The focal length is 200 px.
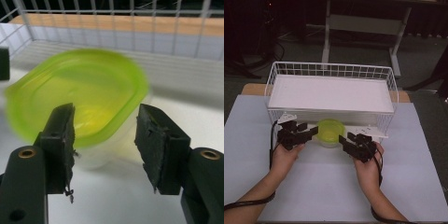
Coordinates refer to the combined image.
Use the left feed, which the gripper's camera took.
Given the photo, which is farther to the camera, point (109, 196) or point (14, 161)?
point (109, 196)

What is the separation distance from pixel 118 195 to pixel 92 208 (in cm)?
2.4

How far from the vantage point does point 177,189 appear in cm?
8.3

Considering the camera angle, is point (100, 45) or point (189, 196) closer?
point (189, 196)

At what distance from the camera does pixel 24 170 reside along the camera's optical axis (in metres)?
0.059

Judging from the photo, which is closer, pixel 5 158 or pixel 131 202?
pixel 131 202

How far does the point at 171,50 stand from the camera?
10.67 inches

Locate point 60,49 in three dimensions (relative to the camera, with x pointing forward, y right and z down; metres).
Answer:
(0.312, -0.080, -0.098)

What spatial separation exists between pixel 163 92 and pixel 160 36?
11.3 cm

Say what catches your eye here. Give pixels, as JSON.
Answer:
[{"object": "lid", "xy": [84, 88]}]

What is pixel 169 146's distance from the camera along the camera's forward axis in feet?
0.249

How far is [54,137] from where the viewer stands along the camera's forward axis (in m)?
0.071

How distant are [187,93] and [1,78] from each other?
17.6cm

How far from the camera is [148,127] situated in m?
0.092

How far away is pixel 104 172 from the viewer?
0.186 metres

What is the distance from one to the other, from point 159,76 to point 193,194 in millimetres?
185

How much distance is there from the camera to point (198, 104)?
0.681 ft

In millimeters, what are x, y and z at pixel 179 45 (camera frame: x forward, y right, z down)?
(278, 87, -88)
